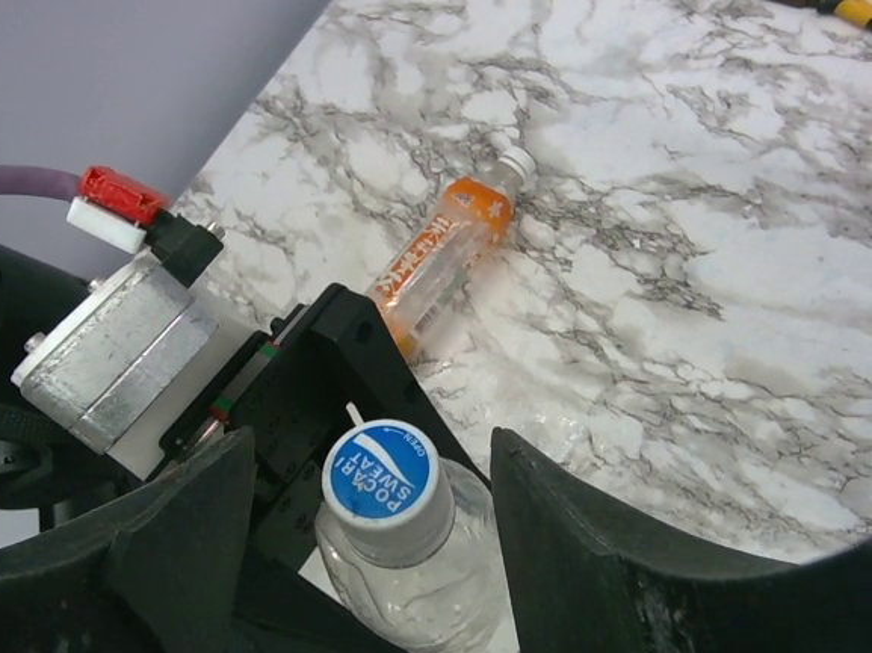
Sweeping a ruler's edge bottom-to-top across the picture, which object does it meet first, the slim orange bottle at column 434, row 263 or the whitish cap at column 516, row 162? -> the slim orange bottle
Taking image rows numbered from the top, is the row of the whitish cap at column 516, row 162 minus the row of the slim orange bottle at column 434, row 263 positive or negative? -> negative
